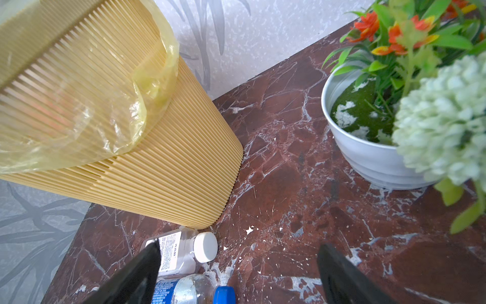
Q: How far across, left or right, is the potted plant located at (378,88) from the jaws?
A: 0.129 m to the right.
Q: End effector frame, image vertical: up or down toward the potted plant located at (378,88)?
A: Up.
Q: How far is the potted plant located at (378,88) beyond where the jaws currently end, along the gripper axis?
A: 0.097 m.
